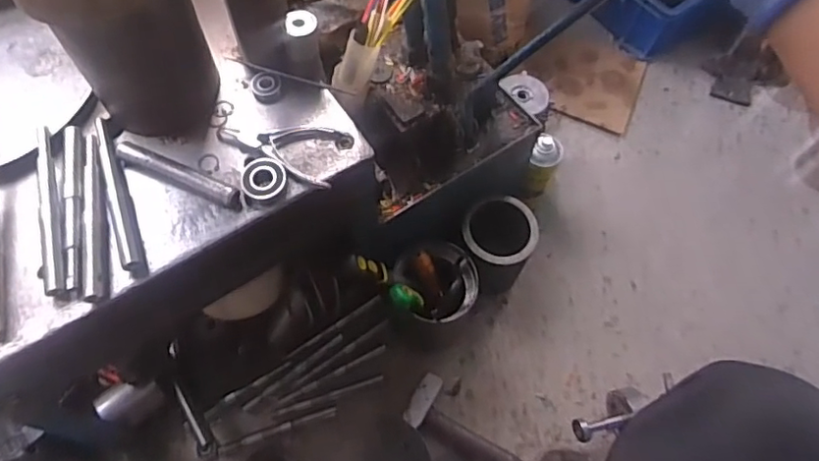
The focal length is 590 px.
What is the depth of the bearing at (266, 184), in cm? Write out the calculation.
Edge pixels: (264, 155), (264, 206)
True size: about 5.2 cm
Apparent size = 206 - 155 = 51 px
Distance = focal length * true size / apparent size = 590 * 5.2 / 51 = 60.2 cm
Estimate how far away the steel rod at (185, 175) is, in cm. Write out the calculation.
Edge pixels: (116, 149), (240, 203)
True size: about 14.0 cm
Apparent size = sqrt((240 - 116)^2 + (203 - 149)^2) = 135 px
Distance = focal length * true size / apparent size = 590 * 14.0 / 135 = 61.2 cm
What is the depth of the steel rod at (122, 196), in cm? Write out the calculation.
Edge pixels: (99, 116), (136, 277)
True size: about 17.0 cm
Apparent size = sqrt((136 - 99)^2 + (277 - 116)^2) = 165 px
Distance = focal length * true size / apparent size = 590 * 17.0 / 165 = 60.8 cm
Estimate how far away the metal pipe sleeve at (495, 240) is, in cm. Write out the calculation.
Edge pixels: (496, 197), (496, 296)
True size: about 15.7 cm
Apparent size = 296 - 197 = 99 px
Distance = focal length * true size / apparent size = 590 * 15.7 / 99 = 93.6 cm
